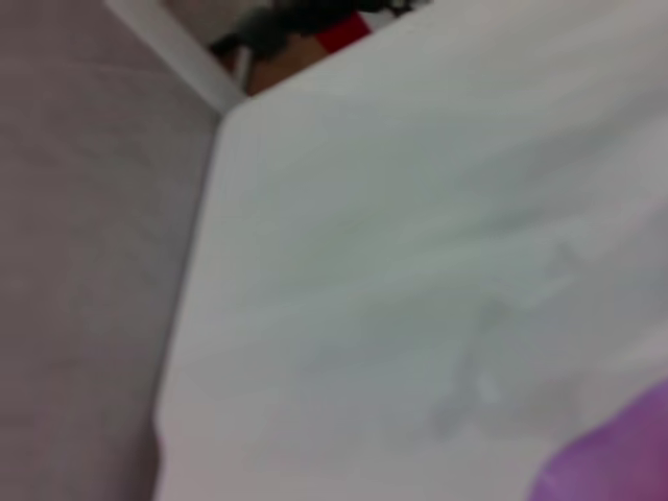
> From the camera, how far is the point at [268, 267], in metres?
approximately 0.579 m
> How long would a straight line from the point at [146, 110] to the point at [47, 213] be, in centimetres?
approximately 19.2 cm
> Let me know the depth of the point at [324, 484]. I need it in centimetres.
approximately 42.3 cm
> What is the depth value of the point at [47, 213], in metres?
approximately 0.558 m
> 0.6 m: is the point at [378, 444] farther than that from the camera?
no
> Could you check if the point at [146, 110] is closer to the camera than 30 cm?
no
